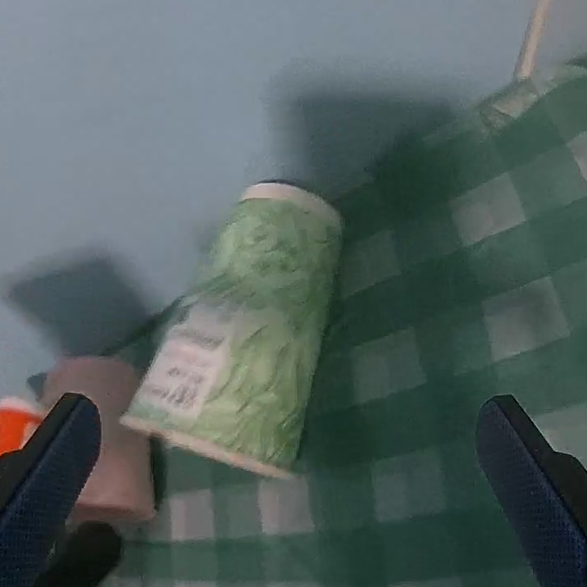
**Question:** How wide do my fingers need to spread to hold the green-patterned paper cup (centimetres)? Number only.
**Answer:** 6.5

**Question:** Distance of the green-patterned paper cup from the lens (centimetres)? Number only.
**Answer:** 20.2

